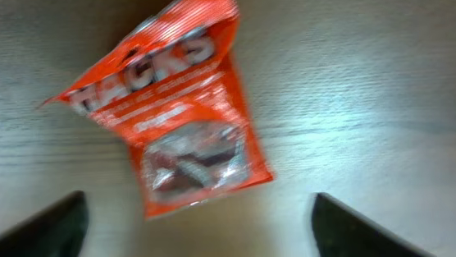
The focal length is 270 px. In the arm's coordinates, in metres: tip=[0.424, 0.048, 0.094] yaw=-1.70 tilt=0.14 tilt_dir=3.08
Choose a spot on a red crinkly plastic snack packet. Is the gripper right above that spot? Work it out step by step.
Red crinkly plastic snack packet: at (160, 93)
Where the gripper would land: (198, 79)
Offset right in the picture ≈ -0.021 m
Offset up in the picture ≈ 0.008 m, after correcting for the viewing angle (in raw pixels, the point is below the landing spot)
Picture right, in the arm's axes = (cos(yaw), sin(yaw)) = (cos(-1.70), sin(-1.70)) = (-0.129, -0.992)
Picture up, in the arm's axes = (-sin(yaw), cos(yaw)) = (0.992, -0.129)
Move = offset right × picture right + offset up × picture up = -0.021 × (-0.129, -0.992) + 0.008 × (0.992, -0.129) = (0.011, 0.020) m
New position = tip + move = (0.424, 0.048) + (0.011, 0.020) = (0.435, 0.068) m
Length of the move = √(0.011² + 0.020²) = 0.023 m
Lined up (within 0.02 m)? 0.023 ≥ 0.02, so no
